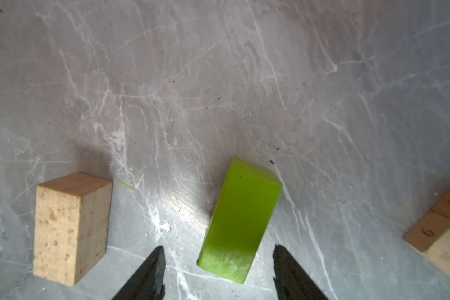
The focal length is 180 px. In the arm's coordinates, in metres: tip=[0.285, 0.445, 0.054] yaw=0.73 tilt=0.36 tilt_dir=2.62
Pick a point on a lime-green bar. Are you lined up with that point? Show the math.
Lime-green bar: at (252, 186)
Where the gripper would land: (219, 245)
Offset right in the picture ≈ 0.018 m
Offset up in the picture ≈ 0.034 m
Picture right, in the arm's axes = (cos(yaw), sin(yaw)) = (cos(0.73), sin(0.73)) = (0.745, 0.667)
Picture up, in the arm's axes = (-sin(yaw), cos(yaw)) = (-0.667, 0.745)
Move = offset right × picture right + offset up × picture up = 0.018 × (0.745, 0.667) + 0.034 × (-0.667, 0.745) = (-0.009, 0.037) m
Target = tip + move = (0.285, 0.445) + (-0.009, 0.037) = (0.276, 0.482) m
Distance to move = √((-0.009)² + 0.037²) = 0.038 m
Lined up (within 0.02 m)? 0.038 ≥ 0.02, so no
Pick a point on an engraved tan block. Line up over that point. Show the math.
Engraved tan block: at (73, 204)
Where the gripper would land: (219, 245)
Offset right in the picture ≈ -0.088 m
Offset up in the picture ≈ 0.021 m
Picture right, in the arm's axes = (cos(yaw), sin(yaw)) = (cos(0.73), sin(0.73)) = (0.745, 0.667)
Picture up, in the arm's axes = (-sin(yaw), cos(yaw)) = (-0.667, 0.745)
Move = offset right × picture right + offset up × picture up = -0.088 × (0.745, 0.667) + 0.021 × (-0.667, 0.745) = (-0.080, -0.043) m
Target = tip + move = (0.285, 0.445) + (-0.080, -0.043) = (0.205, 0.402) m
Distance to move = √((-0.080)² + (-0.043)²) = 0.091 m
Lined up already (within 0.02 m)? 0.091 ≥ 0.02, so no
